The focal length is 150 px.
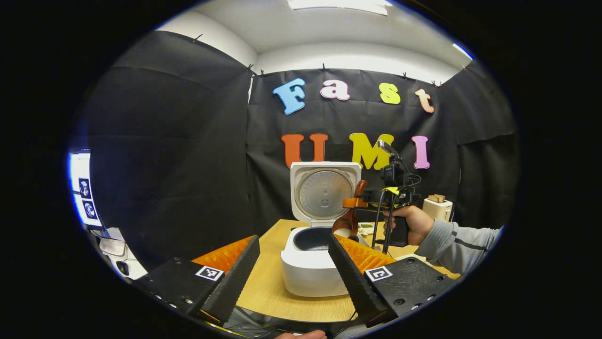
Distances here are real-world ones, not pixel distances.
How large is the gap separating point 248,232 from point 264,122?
91.8 centimetres

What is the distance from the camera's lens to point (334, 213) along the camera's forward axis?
1.605 feet

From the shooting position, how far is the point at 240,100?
892 millimetres

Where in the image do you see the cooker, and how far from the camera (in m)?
(308, 263), 0.237 m

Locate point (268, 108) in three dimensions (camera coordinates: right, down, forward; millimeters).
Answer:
(-240, -543, 1001)

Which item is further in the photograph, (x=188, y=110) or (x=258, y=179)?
(x=258, y=179)

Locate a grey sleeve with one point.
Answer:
[458,240]

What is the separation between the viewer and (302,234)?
43.4 cm

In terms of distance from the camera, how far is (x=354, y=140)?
0.95 metres

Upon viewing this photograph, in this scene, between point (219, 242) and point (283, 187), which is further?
point (283, 187)

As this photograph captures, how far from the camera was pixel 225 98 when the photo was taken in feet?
2.49

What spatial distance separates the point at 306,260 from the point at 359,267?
21.3cm

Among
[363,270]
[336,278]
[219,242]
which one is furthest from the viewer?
[219,242]

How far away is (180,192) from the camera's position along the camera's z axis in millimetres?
552

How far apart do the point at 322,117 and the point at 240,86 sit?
0.66 meters

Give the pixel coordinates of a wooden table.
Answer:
[268, 287]

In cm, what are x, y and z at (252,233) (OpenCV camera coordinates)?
(-36.5, 52.8, 102.0)

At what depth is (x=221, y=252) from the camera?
0.09m

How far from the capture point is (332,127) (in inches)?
38.05

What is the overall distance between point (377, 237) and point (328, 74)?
129.6 centimetres
